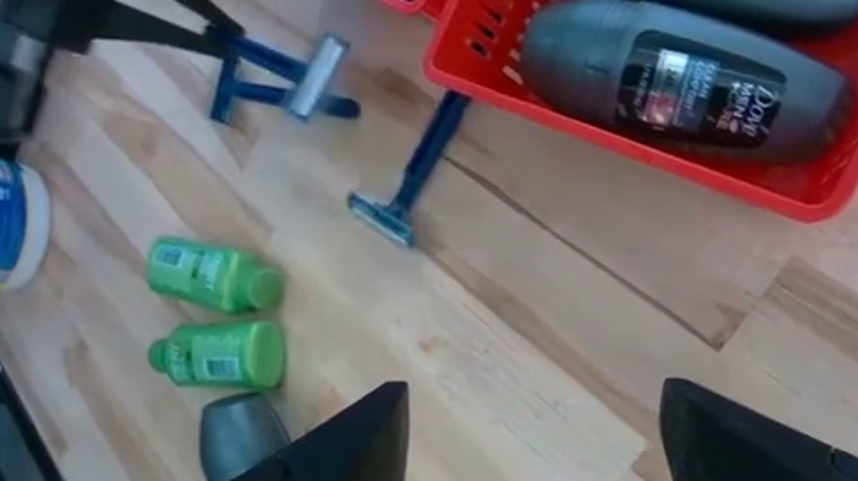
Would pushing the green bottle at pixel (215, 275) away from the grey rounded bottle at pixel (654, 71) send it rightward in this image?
no
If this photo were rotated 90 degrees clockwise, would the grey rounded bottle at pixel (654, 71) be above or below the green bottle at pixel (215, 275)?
below
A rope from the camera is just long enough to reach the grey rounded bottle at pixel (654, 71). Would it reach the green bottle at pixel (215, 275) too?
no
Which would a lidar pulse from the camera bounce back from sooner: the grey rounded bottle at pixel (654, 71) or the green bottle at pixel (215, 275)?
the grey rounded bottle
